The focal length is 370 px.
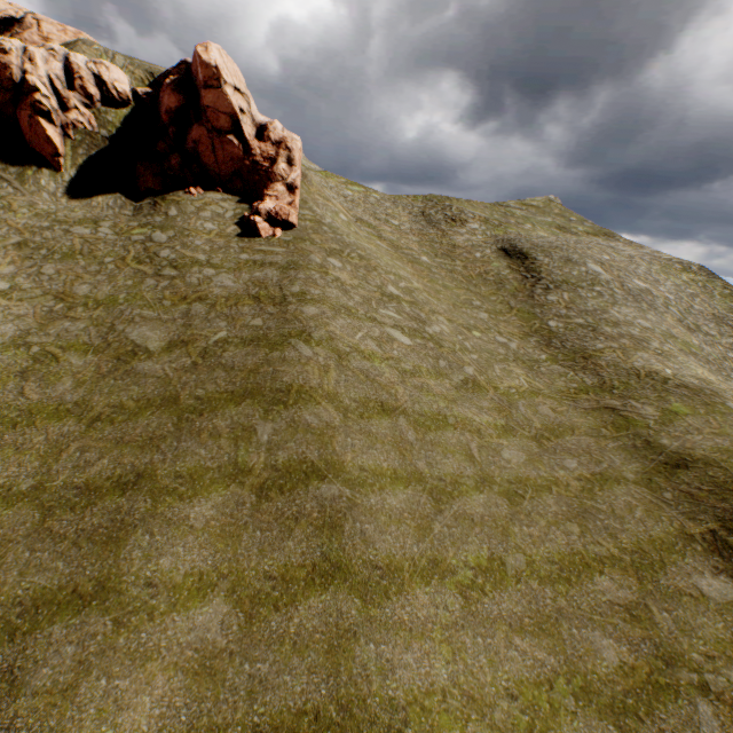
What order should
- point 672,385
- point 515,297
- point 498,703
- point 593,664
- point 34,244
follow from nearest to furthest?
1. point 498,703
2. point 593,664
3. point 34,244
4. point 672,385
5. point 515,297

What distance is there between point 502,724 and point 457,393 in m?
11.9

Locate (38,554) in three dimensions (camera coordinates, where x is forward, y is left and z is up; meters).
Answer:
(9.89, 8.86, -5.08)

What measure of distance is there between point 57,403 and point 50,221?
42.4ft

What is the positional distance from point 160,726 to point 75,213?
2444 cm

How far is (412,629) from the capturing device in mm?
9695

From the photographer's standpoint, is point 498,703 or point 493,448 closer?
point 498,703

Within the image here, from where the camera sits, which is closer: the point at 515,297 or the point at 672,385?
the point at 672,385

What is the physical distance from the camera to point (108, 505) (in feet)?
35.8

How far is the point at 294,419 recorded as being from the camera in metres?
13.5

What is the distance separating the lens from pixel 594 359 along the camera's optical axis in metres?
22.6

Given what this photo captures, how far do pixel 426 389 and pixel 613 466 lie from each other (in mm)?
8602

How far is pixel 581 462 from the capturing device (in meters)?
16.0

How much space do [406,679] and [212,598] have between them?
523 cm

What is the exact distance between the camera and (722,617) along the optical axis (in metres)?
10.8

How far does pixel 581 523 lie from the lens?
13.4 meters

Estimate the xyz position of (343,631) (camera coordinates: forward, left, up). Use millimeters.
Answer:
(9344, 599, -6760)

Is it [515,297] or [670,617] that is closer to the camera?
[670,617]

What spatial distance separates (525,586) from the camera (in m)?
11.3

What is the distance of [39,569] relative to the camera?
9641mm

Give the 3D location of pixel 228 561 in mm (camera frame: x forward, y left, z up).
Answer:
(10273, 3869, -5474)

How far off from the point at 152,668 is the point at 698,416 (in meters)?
23.7

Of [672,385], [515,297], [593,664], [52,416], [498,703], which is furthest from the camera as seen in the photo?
[515,297]
